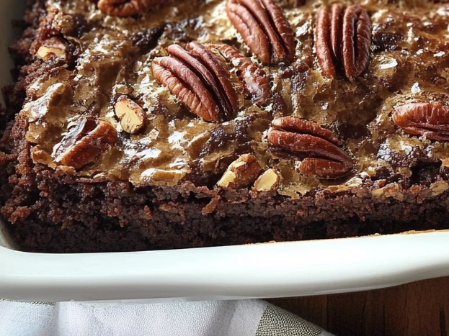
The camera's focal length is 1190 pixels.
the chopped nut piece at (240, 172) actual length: 1.4 centimetres
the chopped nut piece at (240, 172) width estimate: 0.9 centimetres
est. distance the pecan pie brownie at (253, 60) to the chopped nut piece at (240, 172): 4.5 centimetres
